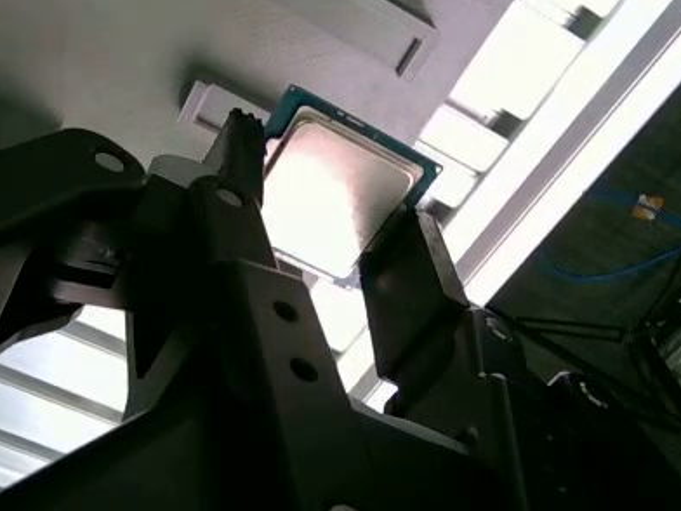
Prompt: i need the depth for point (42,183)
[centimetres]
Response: 9.6

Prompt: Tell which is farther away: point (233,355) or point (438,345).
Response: point (438,345)

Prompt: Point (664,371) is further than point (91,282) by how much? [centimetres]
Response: 110.4

